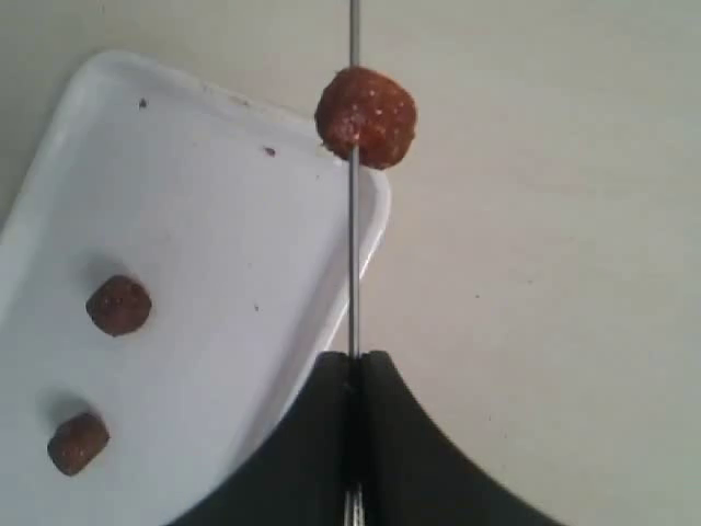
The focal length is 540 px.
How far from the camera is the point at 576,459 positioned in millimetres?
197

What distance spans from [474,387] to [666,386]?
0.065 metres

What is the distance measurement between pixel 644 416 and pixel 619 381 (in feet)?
0.045

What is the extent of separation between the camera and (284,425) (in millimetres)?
85

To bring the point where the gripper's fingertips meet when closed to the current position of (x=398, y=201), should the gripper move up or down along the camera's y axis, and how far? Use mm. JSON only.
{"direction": "up", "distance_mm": 51}

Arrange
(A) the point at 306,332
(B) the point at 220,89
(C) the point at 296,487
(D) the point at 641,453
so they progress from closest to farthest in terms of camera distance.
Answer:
1. (C) the point at 296,487
2. (D) the point at 641,453
3. (A) the point at 306,332
4. (B) the point at 220,89

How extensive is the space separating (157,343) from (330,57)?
15.8cm

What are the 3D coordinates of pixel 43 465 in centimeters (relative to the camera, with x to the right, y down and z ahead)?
(-15.3, 11.2, 27.3)

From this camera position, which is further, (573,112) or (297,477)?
(573,112)

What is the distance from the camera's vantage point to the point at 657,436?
0.621 ft

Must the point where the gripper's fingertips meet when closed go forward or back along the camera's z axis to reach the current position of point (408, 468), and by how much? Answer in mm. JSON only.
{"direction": "back", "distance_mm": 47}

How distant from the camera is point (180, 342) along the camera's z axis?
255 mm

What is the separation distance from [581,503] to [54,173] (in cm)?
28.9

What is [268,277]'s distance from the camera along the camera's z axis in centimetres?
24.4

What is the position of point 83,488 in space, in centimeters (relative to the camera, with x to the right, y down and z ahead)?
(-12.8, 11.9, 26.4)

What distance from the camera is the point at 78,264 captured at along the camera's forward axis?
0.281m

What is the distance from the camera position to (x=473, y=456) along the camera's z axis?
0.208 metres

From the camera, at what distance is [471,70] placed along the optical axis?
227 millimetres

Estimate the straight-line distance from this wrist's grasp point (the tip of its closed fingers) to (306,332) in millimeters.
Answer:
115

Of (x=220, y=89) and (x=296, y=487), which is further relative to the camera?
(x=220, y=89)

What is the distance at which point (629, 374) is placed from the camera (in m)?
0.194

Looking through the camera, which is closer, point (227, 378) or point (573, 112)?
point (573, 112)

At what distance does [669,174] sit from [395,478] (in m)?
0.177

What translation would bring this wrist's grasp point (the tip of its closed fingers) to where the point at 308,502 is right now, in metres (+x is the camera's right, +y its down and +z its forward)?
(-0.006, -0.003, -0.056)

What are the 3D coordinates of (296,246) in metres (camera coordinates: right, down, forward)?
(-0.023, 0.002, 0.242)

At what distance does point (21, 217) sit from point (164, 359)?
11.6cm

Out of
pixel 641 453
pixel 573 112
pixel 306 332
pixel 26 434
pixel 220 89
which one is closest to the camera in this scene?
pixel 641 453
